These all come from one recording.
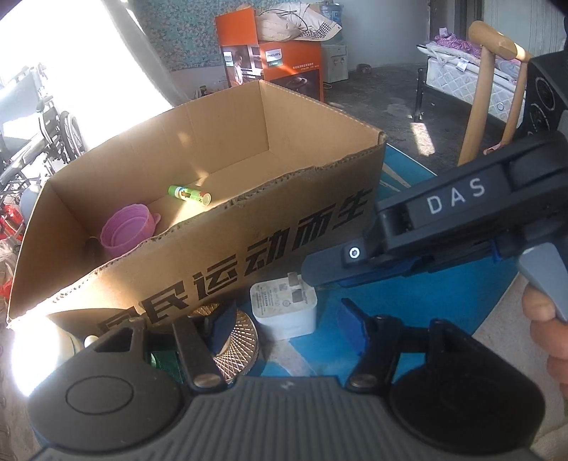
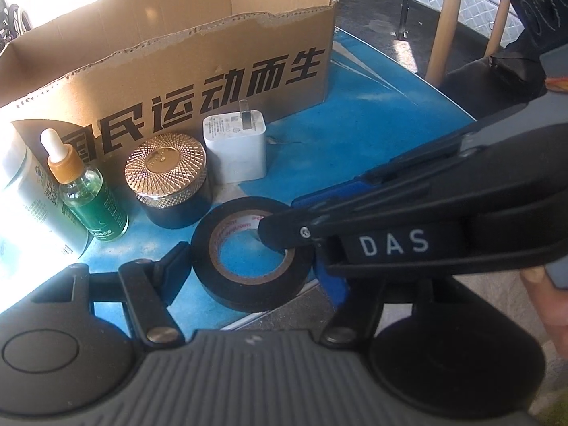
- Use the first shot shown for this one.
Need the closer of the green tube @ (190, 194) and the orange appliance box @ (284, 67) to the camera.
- The green tube, by the look of it.
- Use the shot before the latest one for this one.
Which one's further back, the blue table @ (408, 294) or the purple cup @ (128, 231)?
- The more distant is the purple cup.
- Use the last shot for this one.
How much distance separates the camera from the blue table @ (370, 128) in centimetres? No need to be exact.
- The camera is 28 cm from the blue table @ (370, 128).
